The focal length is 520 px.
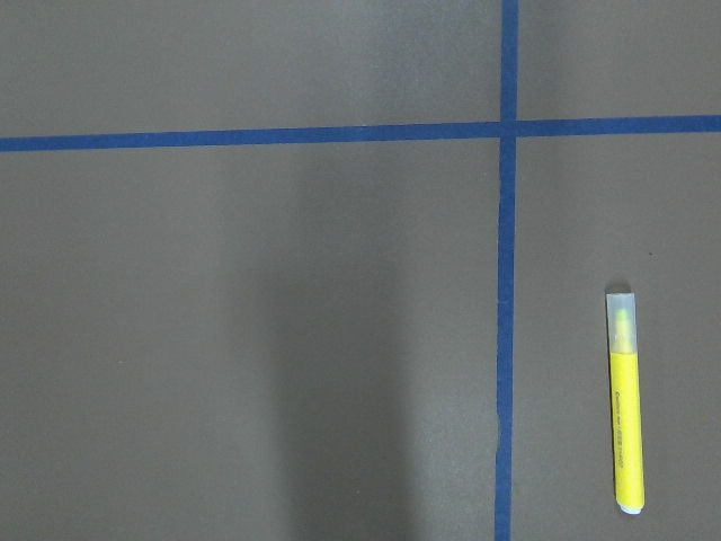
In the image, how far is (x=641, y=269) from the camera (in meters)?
0.324

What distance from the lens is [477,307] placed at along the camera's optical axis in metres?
0.338

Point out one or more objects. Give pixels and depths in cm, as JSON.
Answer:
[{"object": "yellow marker pen", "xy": [628, 406], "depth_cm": 31.9}]

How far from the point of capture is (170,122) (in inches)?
14.23

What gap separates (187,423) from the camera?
1.208ft

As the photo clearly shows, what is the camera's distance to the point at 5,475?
38.9cm

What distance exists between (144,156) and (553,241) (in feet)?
0.930

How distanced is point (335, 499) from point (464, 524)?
0.088 m

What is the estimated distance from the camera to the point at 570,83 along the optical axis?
32.5cm

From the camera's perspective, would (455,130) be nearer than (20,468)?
Yes

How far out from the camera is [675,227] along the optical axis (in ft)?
1.050

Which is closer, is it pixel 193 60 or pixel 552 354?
pixel 552 354

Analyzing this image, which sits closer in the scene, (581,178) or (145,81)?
(581,178)

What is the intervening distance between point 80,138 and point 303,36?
175mm

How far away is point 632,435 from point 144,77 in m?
0.399

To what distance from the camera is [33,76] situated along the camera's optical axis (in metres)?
0.374

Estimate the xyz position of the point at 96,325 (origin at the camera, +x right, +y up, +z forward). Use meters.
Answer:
(-0.191, -0.041, 0.375)

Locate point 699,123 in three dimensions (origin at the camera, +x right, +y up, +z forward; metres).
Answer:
(0.206, 0.088, 0.315)
